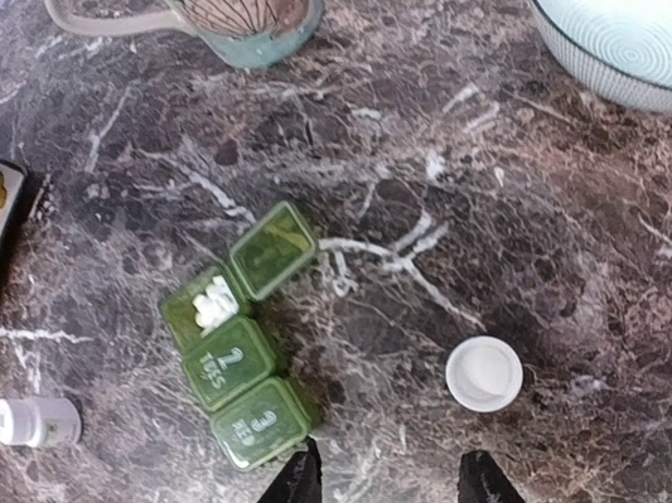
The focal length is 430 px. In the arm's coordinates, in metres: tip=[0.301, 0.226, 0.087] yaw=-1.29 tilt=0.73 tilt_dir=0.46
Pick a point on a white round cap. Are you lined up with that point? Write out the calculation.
White round cap: at (484, 370)
Where the gripper would land if lowered vertically: (420, 426)
Gap right in the image ≈ 0.027 m
Gap up in the image ≈ 0.024 m
Image right, in the arm's axes = (cos(yaw), sin(yaw)) = (cos(-1.29), sin(-1.29)) = (0.277, -0.961)
Image up, in the arm's axes = (-sin(yaw), cos(yaw)) = (0.961, 0.277)
Move = gap right × image right + gap up × image up = 0.027 × (0.277, -0.961) + 0.024 × (0.961, 0.277) = (0.031, -0.019) m
New position = tip + move = (0.301, 0.226) + (0.031, -0.019) = (0.332, 0.207) m
Distance to move = √(0.031² + (-0.019)²) = 0.036 m
Lined up (within 0.02 m)? 0.036 ≥ 0.02, so no
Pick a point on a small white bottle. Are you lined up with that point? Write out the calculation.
Small white bottle: at (34, 421)
Where the gripper would land if lowered vertically: (420, 426)
Gap right in the image ≈ -0.204 m
Gap up in the image ≈ -0.019 m
Image right, in the arm's axes = (cos(yaw), sin(yaw)) = (cos(-1.29), sin(-1.29)) = (0.277, -0.961)
Image up, in the arm's axes = (-sin(yaw), cos(yaw)) = (0.961, 0.277)
Move = gap right × image right + gap up × image up = -0.204 × (0.277, -0.961) + (-0.019) × (0.961, 0.277) = (-0.075, 0.191) m
New position = tip + move = (0.301, 0.226) + (-0.075, 0.191) = (0.226, 0.417) m
Distance to move = √((-0.075)² + 0.191²) = 0.205 m
Lined up (within 0.02 m)? 0.205 ≥ 0.02, so no
